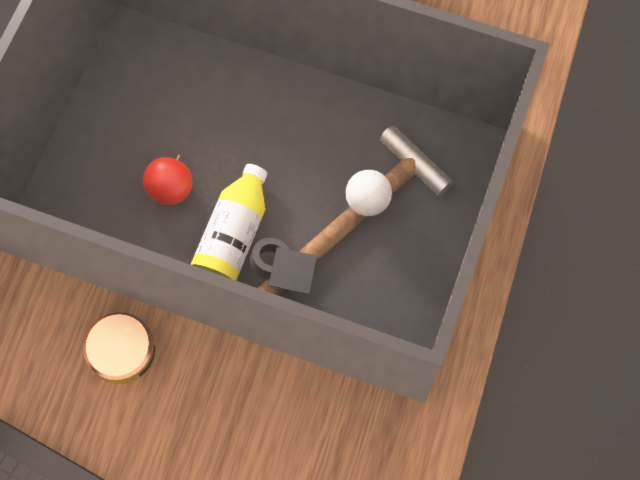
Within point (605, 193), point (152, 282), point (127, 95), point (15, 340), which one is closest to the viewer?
point (152, 282)

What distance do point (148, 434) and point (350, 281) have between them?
31.6 centimetres

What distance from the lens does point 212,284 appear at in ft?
3.643

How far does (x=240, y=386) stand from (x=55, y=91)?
459mm

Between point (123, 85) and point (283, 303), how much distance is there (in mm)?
490

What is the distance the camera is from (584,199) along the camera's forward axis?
2075 millimetres

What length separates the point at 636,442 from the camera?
75.49 inches

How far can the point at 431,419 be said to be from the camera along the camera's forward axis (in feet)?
4.196

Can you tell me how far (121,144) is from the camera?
1.403m

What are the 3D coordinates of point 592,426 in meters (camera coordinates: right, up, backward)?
(0.503, -0.345, -1.928)

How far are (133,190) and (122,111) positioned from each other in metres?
0.118

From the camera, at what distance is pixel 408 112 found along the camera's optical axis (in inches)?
55.57

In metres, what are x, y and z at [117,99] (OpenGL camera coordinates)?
(-0.277, 0.192, -1.426)

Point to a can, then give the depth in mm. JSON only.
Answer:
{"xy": [119, 348], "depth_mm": 1279}

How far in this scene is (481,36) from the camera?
121.2 centimetres

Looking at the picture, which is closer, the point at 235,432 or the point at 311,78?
the point at 235,432

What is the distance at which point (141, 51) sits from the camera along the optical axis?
1.449m

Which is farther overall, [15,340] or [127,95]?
[127,95]

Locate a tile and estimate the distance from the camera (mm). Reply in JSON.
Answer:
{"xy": [292, 270], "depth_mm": 1286}
